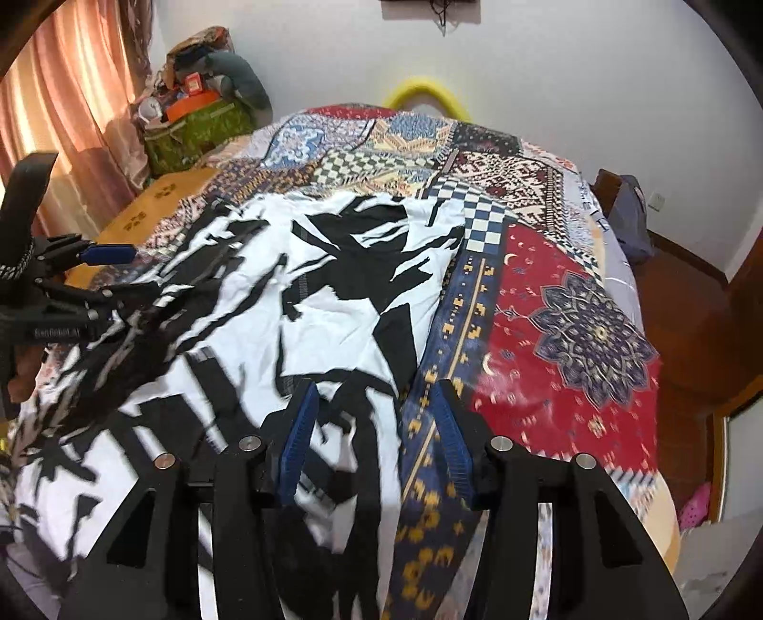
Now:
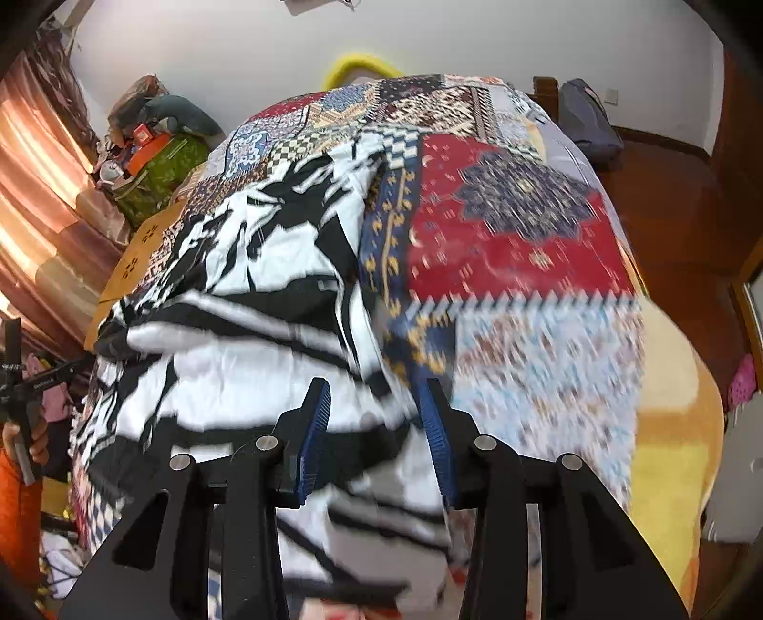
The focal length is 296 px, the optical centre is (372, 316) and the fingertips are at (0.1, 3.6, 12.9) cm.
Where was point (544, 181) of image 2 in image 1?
[617, 332]
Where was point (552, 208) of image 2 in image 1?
[616, 366]
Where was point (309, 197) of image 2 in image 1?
[372, 259]
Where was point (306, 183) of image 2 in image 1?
[371, 235]
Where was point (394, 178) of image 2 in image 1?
[470, 265]
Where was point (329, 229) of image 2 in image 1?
[395, 322]
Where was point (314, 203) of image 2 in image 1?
[379, 272]
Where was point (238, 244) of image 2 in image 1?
[269, 281]
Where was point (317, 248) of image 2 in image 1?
[375, 341]
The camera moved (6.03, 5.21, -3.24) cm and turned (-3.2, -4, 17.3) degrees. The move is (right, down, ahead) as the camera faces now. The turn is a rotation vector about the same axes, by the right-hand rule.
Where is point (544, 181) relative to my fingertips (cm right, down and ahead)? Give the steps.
Same point in image 1: (617, 332)
Lens distortion: too large to triangulate
Estimated depth ≈ 19.0 cm
Right of the camera ≈ 13.8 cm
Down from the camera ≈ -10.9 cm
Offset = (right, down, depth) - fingertips = (13.8, -10.9, 19.0) - (0.1, 3.6, 12.9) = (13.7, -14.5, 6.1) cm
Between the fingers? no
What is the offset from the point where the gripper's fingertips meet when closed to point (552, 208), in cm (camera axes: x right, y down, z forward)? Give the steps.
Same point in image 1: (616, 366)
Lens distortion: too large to triangulate
Estimated depth ≈ 17.8 cm
Right of the camera ≈ 13.3 cm
Down from the camera ≈ -8.0 cm
Offset = (right, down, depth) - fingertips = (13.3, -8.0, 17.8) - (0.1, 3.6, 12.9) = (13.2, -11.6, 4.9) cm
Between the fingers? no
